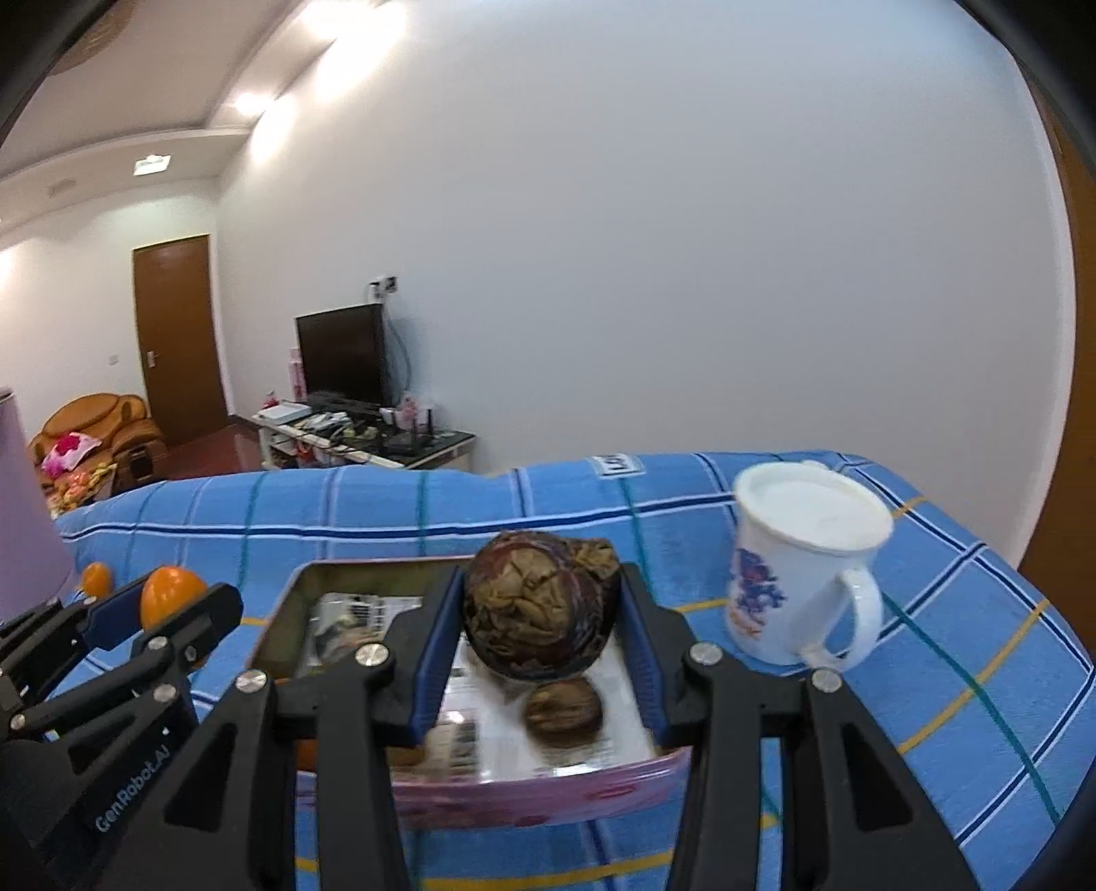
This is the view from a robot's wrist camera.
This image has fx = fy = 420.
- Suppose a coordinate system puts the dark wrinkled fruit at column 538, row 592 at a higher x than the white mug. Toward which image side, left or right, does x increase?
- left
- Looking through the camera, which side of the dark wrinkled fruit at column 538, row 592 does the white mug sit on, left or right?
- right
- Moving straight at a fixed speed, which of the dark wrinkled fruit at column 538, row 592 or the white mug would take the camera more seconds to touch?
- the white mug
